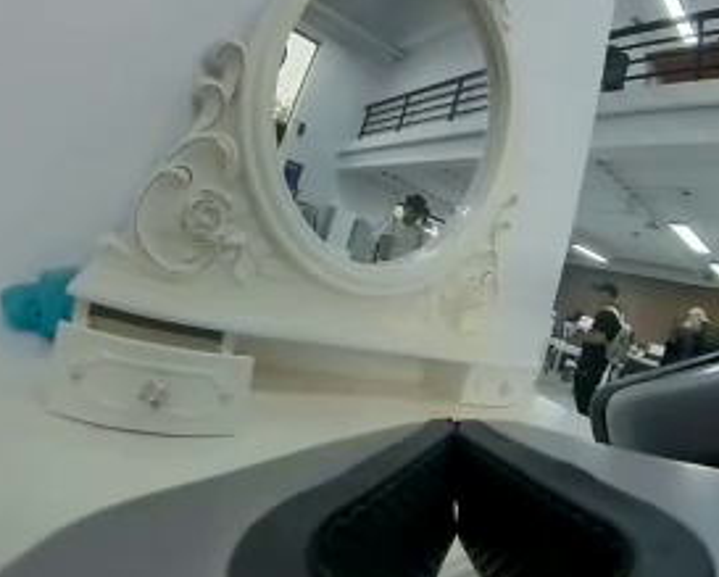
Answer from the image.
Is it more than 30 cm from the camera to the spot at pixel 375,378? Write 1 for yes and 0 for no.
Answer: 1
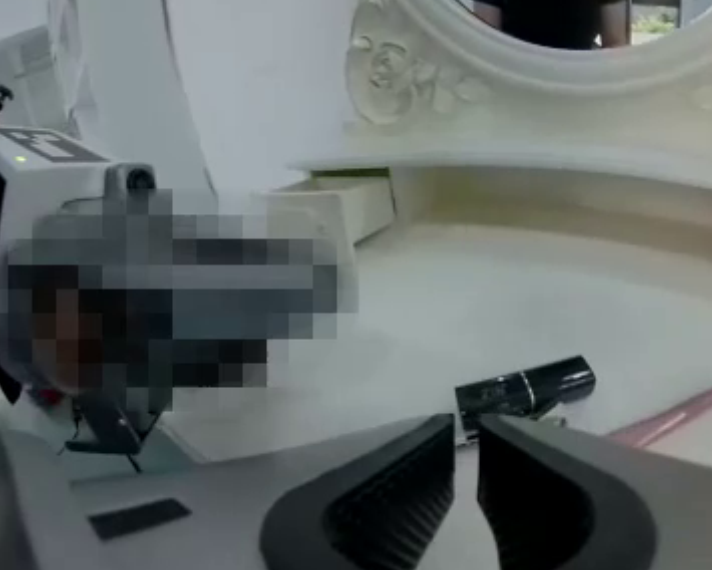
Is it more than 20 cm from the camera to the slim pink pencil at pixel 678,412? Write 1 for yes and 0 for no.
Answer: 0
